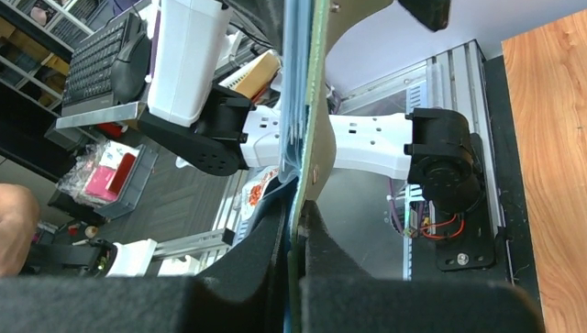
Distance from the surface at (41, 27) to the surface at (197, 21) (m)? about 4.256m
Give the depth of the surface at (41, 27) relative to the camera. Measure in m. about 3.731m
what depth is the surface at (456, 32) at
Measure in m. about 0.659m
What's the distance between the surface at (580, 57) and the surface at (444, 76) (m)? about 0.201m
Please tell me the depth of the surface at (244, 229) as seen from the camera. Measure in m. about 0.795m
